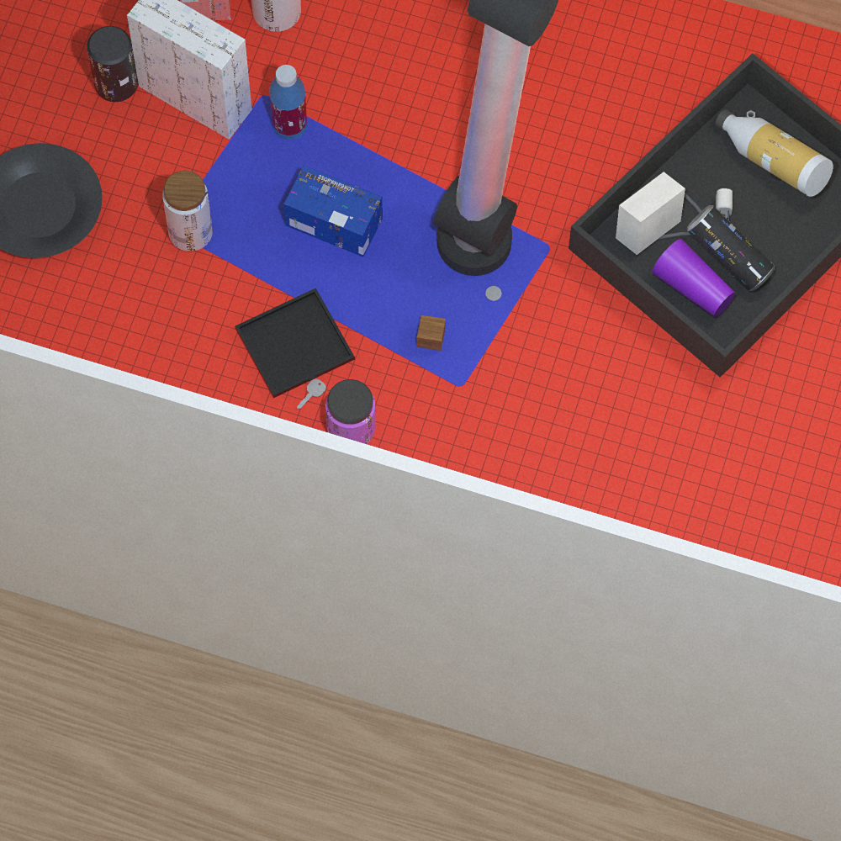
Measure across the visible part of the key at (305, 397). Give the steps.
Real size: about 5.1 cm
Edges: (297, 407), (321, 382)
Apparent size = sqrt((321 - 297)^2 + (407 - 382)^2) = 35 px
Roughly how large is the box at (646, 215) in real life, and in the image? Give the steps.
Real size: about 12.2 cm
Edges: (617, 238), (683, 188)
Apparent size = sqrt((683 - 617)^2 + (238 - 188)^2) = 83 px
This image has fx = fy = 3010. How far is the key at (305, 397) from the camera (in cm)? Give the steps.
Distance from the camera = focal length * real size / apparent size = 3010 * 5.1 / 35 = 438.6 cm
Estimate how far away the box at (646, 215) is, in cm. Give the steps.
Distance from the camera = focal length * real size / apparent size = 3010 * 12.2 / 83 = 442.4 cm
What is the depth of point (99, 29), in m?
4.45
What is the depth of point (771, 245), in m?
4.45
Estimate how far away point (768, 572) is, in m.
3.83
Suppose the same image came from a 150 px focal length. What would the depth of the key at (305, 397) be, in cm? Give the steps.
Distance from the camera = focal length * real size / apparent size = 150 * 5.1 / 35 = 21.9 cm
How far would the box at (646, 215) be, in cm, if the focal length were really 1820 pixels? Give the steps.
Distance from the camera = focal length * real size / apparent size = 1820 * 12.2 / 83 = 267.5 cm
